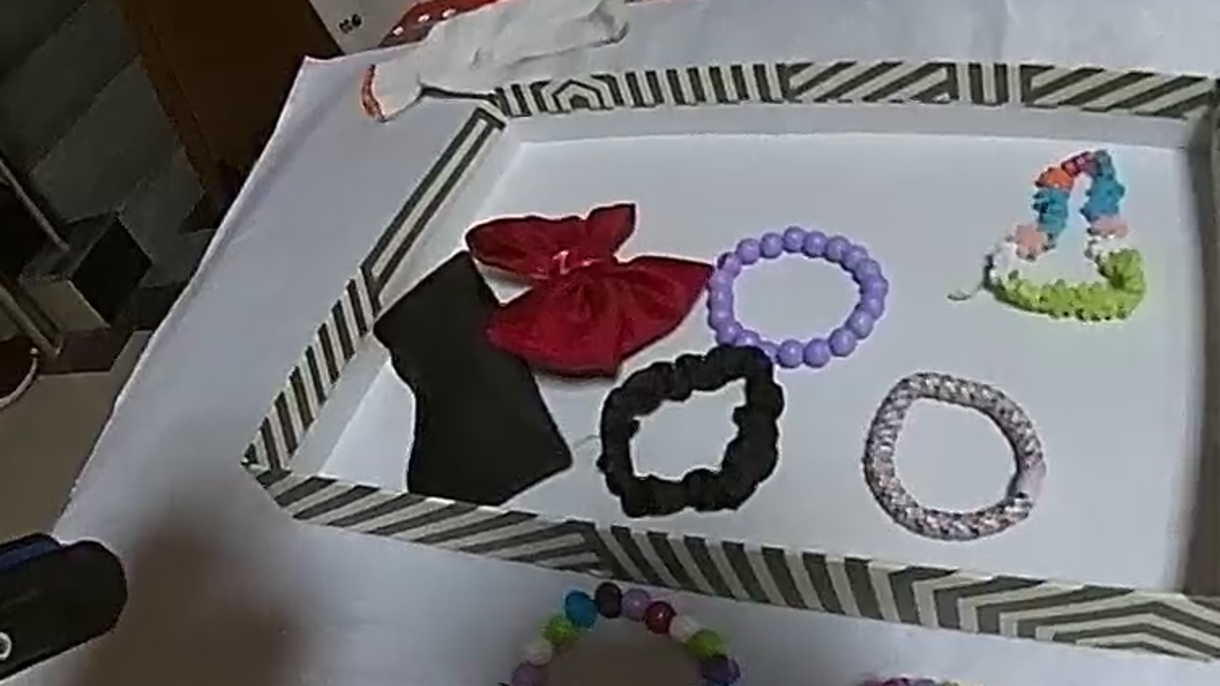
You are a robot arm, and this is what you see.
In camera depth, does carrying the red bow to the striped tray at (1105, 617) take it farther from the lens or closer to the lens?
closer
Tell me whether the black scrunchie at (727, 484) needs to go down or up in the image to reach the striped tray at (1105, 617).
down
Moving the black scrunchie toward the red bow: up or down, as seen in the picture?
up
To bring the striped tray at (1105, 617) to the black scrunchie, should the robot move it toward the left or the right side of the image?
left
